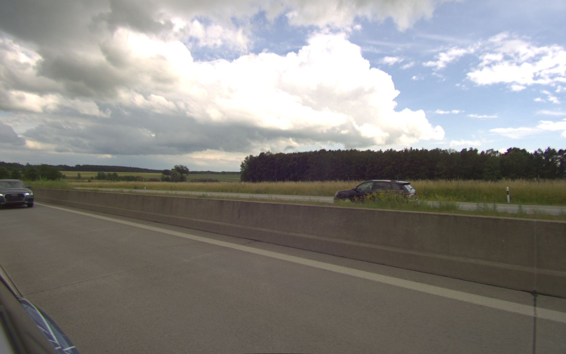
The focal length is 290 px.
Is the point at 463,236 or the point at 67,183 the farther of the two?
the point at 67,183

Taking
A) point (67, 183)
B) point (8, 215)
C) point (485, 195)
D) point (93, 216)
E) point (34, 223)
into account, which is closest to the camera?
point (485, 195)

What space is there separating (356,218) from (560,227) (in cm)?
276

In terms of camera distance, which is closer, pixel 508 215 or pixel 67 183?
pixel 508 215

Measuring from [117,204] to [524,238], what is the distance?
13548 mm

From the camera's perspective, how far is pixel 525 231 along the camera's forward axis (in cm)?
393

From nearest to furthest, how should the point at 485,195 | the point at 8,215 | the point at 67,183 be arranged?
the point at 485,195 → the point at 8,215 → the point at 67,183

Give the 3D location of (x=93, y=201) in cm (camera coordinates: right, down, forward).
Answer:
(-933, 124, 1482)

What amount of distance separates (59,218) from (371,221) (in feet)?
40.6

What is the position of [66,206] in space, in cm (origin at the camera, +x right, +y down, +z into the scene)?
(-1263, 177, 1752)

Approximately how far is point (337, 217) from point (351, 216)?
260mm

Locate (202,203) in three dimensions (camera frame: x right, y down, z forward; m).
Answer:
(-2.27, 0.78, 8.73)

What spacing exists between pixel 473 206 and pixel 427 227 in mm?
1887

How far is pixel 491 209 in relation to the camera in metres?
5.42

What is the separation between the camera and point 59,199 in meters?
18.8

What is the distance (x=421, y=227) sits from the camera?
476cm

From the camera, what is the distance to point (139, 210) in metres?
11.3

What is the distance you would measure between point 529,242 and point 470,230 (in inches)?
25.8

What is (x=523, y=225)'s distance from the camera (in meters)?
3.92

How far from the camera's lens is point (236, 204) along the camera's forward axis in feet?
25.5

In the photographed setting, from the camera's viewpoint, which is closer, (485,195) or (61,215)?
(485,195)

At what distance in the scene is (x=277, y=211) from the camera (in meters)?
6.75

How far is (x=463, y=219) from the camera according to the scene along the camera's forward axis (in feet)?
14.4
